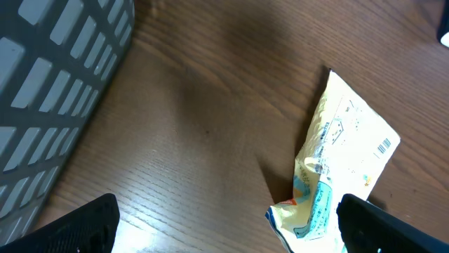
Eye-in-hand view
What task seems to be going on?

The gripper seems to be about to pick up a crumpled white packet or wrapper from a wooden surface.

Lateral offset, tool tip to the spot at 384,147, in centimetres?

18.5cm to the right

How far in the gripper's pointing direction does the spot at 384,147 lie beyond the fingertips, in centimetres?

~15.6cm

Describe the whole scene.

A dark basket with rows of slots stands at the left on a brown wooden surface. A crumpled, mostly white packet or wrapper with blue and teal markings lies on the right, near the dark tips of a gripper at the bottom edge. Part of a dark object shows in the top right corner.

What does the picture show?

A crumpled white packet or wrapper with blue markings lies on a brown wooden surface, with a dark slatted basket to the left and gripper tips at the bottom.

Is the bag at 344,148 at a distance of less than 39cm from the tips of the gripper fingers?

yes

